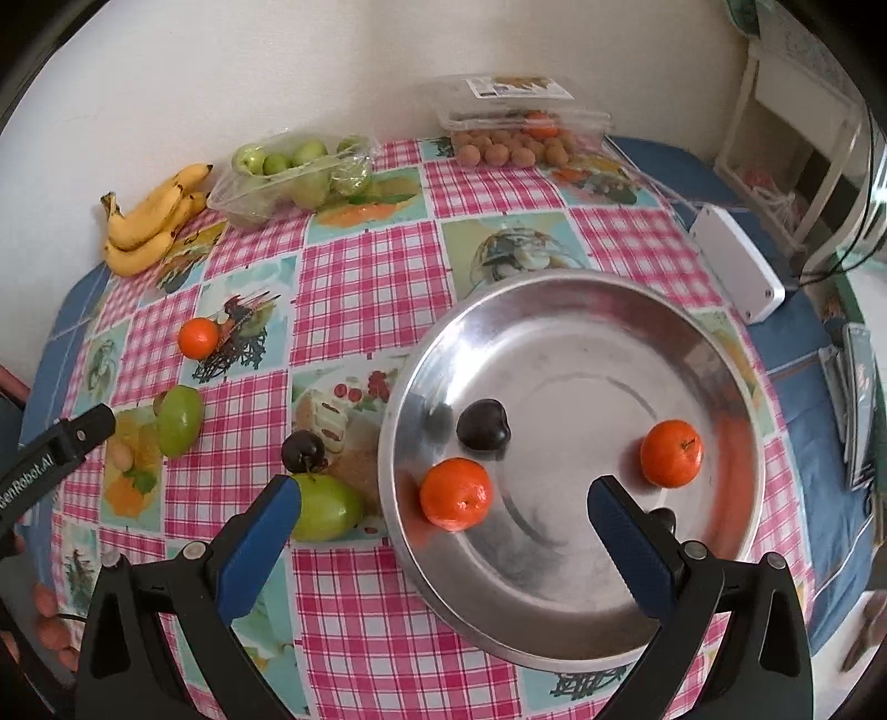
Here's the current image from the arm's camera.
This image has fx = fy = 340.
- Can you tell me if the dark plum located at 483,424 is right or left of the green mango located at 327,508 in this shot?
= right
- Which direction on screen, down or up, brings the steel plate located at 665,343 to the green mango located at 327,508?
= down
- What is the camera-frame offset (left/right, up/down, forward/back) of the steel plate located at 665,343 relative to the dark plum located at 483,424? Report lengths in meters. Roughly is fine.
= right: 0.13, up: 0.05 and forward: 0.02
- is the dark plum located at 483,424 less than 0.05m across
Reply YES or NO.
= YES
